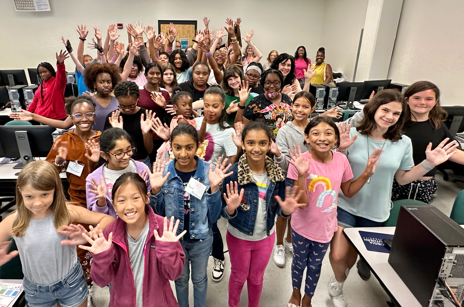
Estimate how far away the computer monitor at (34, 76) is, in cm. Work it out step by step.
Edges: (32, 68), (36, 84)
True size ~ 38.0 cm
Apparent size = sqrt((36 - 32)**2 + (84 - 68)**2) = 16 px
Focal length ~ 270 px
Depth = focal length * true size / apparent size = 270 * 38.0 / 16 = 641.2 cm
